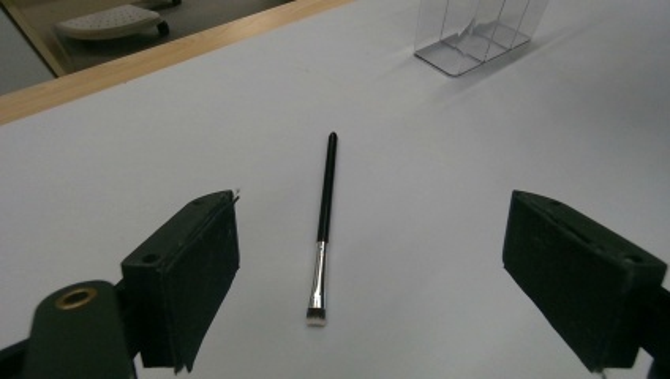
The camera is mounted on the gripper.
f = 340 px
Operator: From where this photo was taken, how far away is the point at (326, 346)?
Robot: Relative to the camera, the point at (326, 346) sits at a depth of 17.7cm.
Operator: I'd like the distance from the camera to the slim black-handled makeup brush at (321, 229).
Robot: The photo places the slim black-handled makeup brush at (321, 229) at a depth of 21.6cm.
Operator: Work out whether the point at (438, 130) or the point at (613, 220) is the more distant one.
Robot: Between the point at (438, 130) and the point at (613, 220), the object deeper in the scene is the point at (438, 130).
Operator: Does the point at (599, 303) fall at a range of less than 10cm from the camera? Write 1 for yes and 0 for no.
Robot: 1
